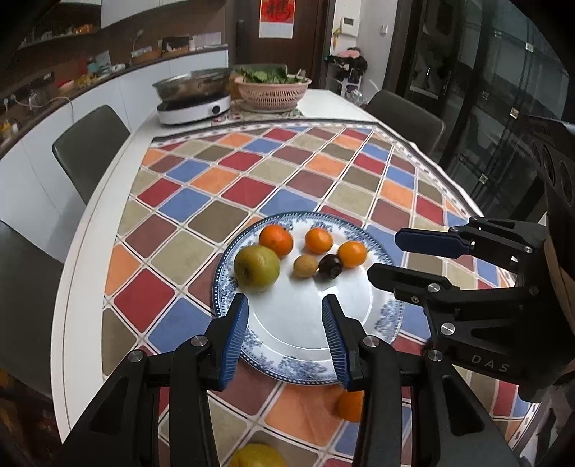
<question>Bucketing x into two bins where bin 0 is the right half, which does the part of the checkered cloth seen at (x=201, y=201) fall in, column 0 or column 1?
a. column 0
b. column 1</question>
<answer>b.</answer>
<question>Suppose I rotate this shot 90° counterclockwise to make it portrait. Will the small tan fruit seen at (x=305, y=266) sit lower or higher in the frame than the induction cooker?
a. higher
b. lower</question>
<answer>a.</answer>
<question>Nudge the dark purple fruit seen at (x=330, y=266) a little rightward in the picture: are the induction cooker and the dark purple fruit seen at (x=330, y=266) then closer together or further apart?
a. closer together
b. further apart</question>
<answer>b.</answer>
